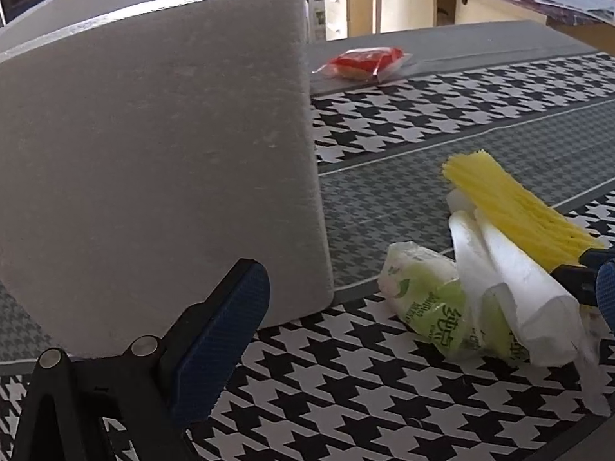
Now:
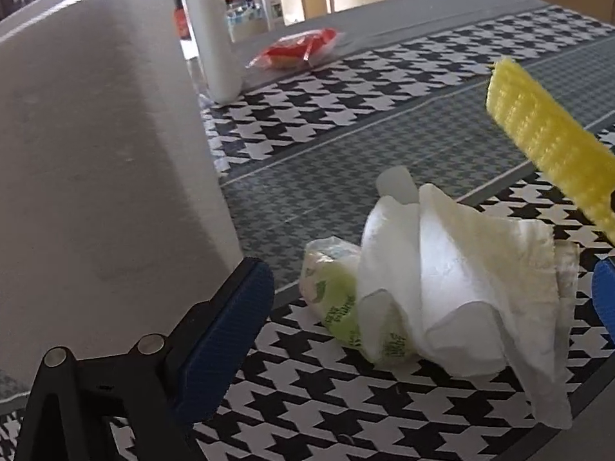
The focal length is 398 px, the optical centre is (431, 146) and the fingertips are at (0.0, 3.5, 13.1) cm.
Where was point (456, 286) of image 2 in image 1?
[538, 289]
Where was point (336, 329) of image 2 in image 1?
[417, 323]
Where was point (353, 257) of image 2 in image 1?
[436, 260]
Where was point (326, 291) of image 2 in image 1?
[410, 288]
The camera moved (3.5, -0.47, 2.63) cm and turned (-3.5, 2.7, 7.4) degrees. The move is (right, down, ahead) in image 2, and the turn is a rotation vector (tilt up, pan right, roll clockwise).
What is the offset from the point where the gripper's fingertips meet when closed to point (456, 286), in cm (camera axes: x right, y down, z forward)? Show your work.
In image 1: (538, 289)
Lens distortion: too large to triangulate
Estimated depth ≈ 11.7 cm
Right of the camera ≈ 0.7 cm
Down from the camera ≈ 4.3 cm
Offset = (right, down, depth) - fingertips = (0.7, 4.3, 11.7) - (0.0, 3.5, 13.1) = (0.7, 0.8, -1.4) cm
Would the fingertips close on that exact spot? yes
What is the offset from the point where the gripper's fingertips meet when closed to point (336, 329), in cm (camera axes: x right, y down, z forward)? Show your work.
In image 1: (417, 323)
Lens distortion: too large to triangulate
Estimated depth ≈ 15.0 cm
Right of the camera ≈ -4.0 cm
Down from the camera ≈ 7.7 cm
Offset = (right, down, depth) - fingertips = (-4.0, 7.7, 15.0) - (0.0, 3.5, 13.1) = (-4.0, 4.2, 1.9) cm
Would the fingertips close on that exact spot? no
